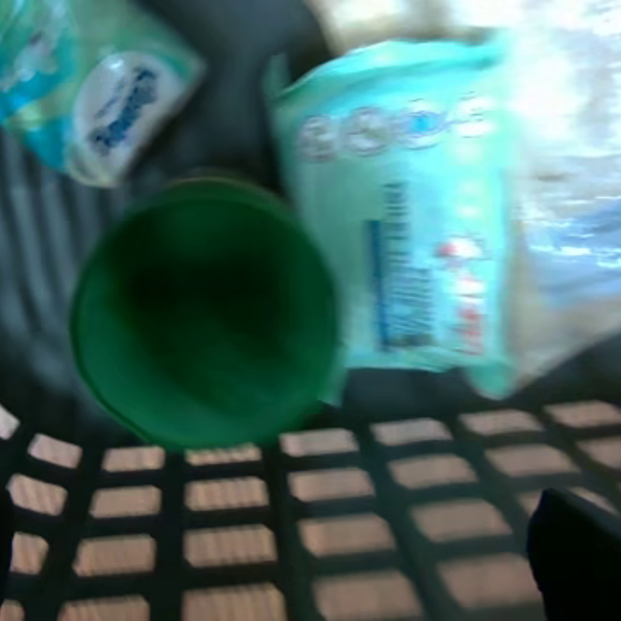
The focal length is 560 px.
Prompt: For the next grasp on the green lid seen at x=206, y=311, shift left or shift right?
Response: Left

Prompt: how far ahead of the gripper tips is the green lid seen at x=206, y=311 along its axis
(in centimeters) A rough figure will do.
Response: Around 5cm

